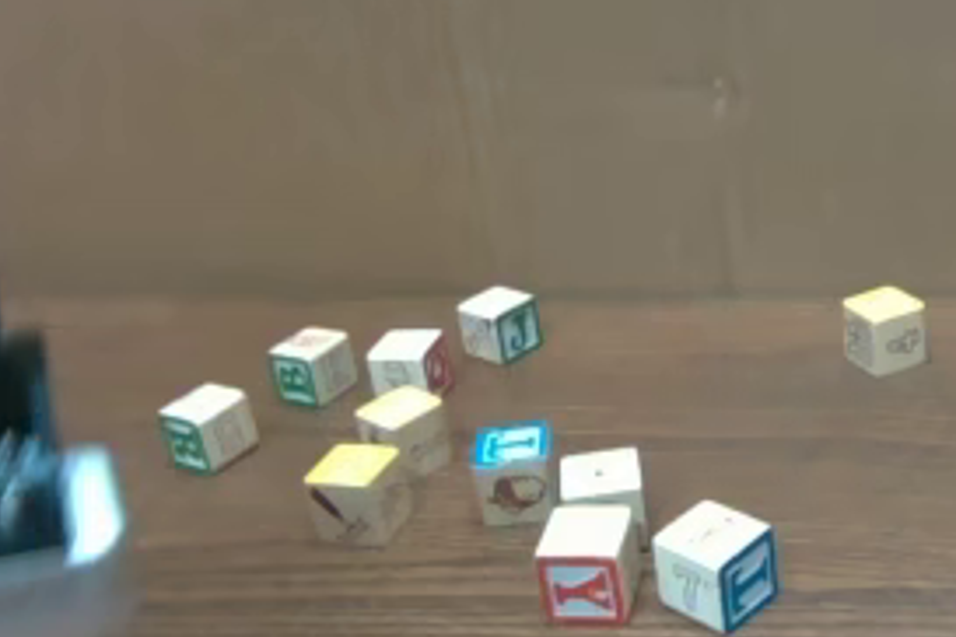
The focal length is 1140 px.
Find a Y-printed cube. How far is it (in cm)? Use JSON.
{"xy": [716, 540], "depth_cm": 38.7}
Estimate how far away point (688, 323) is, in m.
0.626
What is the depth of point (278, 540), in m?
0.479
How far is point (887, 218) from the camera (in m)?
0.610
